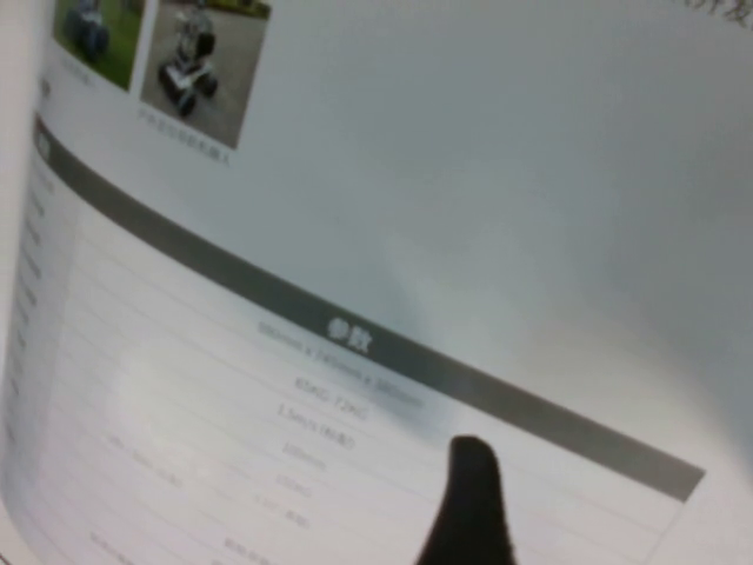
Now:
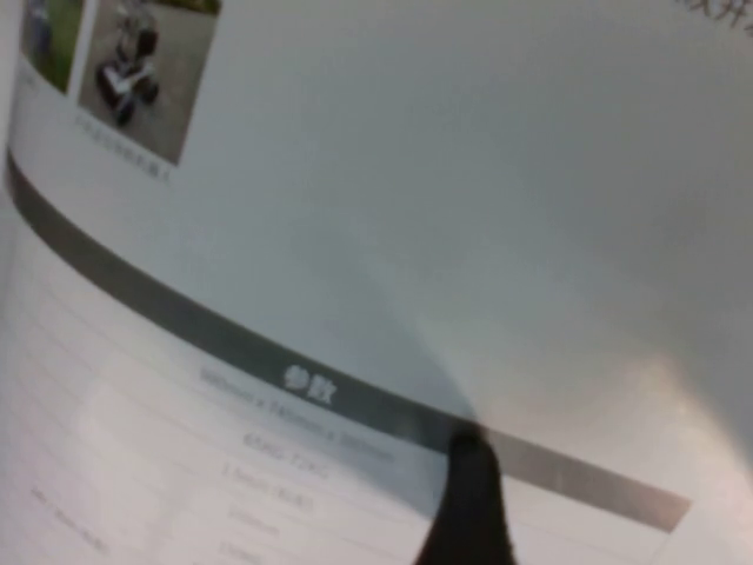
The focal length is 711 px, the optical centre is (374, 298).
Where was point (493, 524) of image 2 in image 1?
on the gripper
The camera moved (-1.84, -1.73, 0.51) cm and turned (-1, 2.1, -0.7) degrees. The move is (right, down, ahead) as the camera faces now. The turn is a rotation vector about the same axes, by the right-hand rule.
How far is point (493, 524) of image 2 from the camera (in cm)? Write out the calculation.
Match in image 1: it moves with the camera, so can't triangulate
Depth by eye ≈ 8.8 cm
